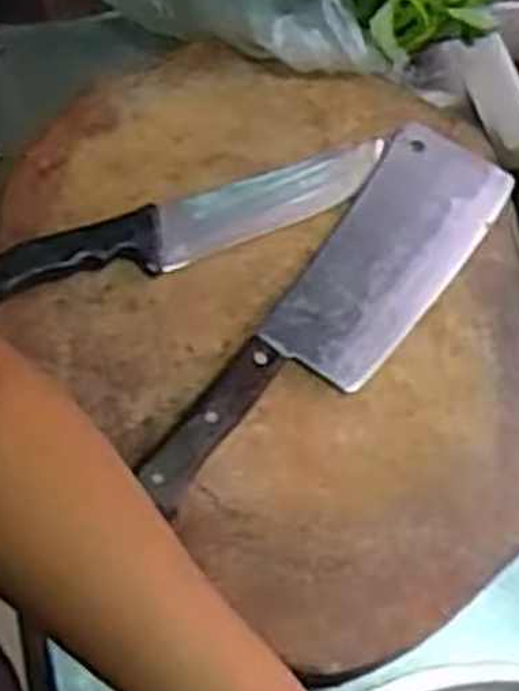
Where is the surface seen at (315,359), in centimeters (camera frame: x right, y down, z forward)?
(3.7, 0.9, 74.1)

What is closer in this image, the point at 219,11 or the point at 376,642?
the point at 376,642

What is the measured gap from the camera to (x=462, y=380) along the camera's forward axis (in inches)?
29.71

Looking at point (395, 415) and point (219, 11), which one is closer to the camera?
point (395, 415)

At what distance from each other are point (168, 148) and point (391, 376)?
231mm

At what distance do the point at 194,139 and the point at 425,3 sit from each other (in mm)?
201

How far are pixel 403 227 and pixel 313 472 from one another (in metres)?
0.19

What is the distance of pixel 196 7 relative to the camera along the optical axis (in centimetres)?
85.3

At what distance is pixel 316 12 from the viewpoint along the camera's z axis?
78.2cm

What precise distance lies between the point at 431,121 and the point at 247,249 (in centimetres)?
18.1

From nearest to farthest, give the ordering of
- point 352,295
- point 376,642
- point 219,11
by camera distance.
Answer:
point 376,642 → point 352,295 → point 219,11

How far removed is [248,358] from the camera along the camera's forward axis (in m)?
0.73

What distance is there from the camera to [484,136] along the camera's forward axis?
2.705 feet

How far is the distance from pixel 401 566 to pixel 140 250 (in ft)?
0.89

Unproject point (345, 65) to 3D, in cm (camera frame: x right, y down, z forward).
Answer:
(6.6, -21.2, 81.1)

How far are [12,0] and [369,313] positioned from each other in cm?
77.3

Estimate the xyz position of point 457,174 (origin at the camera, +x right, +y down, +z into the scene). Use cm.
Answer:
(14.6, -12.7, 80.4)

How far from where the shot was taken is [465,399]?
75.1 centimetres

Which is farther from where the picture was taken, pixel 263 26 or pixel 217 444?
pixel 263 26

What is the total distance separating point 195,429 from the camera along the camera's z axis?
2.321 ft

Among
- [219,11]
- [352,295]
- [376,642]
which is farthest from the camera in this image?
[219,11]

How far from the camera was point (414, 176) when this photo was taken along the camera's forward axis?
0.80 meters

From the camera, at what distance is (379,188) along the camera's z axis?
0.79m
